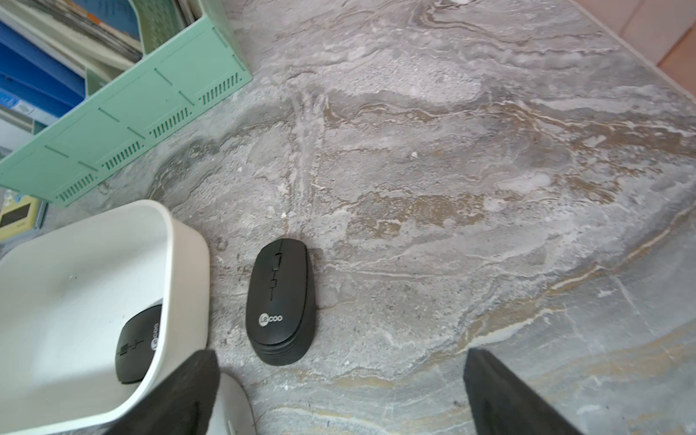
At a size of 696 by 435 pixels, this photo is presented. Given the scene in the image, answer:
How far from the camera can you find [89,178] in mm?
388

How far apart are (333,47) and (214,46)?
0.466ft

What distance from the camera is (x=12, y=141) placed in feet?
1.158

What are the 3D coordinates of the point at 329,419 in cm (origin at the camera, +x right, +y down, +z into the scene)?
(-1.4, 14.6, 23.2)

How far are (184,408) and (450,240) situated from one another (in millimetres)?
215

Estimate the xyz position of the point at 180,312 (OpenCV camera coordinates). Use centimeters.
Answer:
(-13.7, 7.1, 23.6)

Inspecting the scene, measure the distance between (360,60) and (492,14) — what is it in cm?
15.0

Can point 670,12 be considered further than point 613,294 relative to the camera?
Yes

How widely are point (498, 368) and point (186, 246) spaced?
0.850 feet

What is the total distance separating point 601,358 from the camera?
0.197 m

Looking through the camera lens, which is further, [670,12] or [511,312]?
[670,12]

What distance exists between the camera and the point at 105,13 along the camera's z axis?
0.325 meters

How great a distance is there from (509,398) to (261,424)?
0.236 m

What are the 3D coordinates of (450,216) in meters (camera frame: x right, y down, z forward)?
(0.090, -0.001, 0.252)

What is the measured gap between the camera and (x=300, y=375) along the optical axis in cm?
24.9

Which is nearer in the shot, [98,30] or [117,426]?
[117,426]

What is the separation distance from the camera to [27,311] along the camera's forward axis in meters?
0.317

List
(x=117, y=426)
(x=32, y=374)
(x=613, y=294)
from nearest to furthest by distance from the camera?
(x=117, y=426) < (x=613, y=294) < (x=32, y=374)

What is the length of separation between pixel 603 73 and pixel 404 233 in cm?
22.1

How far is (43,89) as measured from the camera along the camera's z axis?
12.35 inches

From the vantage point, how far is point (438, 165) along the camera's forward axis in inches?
10.57

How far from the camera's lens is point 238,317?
28.1 cm

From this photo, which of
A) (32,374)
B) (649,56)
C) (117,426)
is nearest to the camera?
(117,426)
